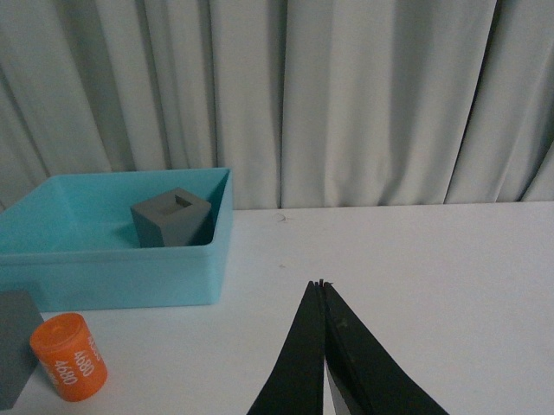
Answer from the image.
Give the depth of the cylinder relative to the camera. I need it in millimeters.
323 mm
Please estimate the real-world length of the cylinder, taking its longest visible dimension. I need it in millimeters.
93 mm
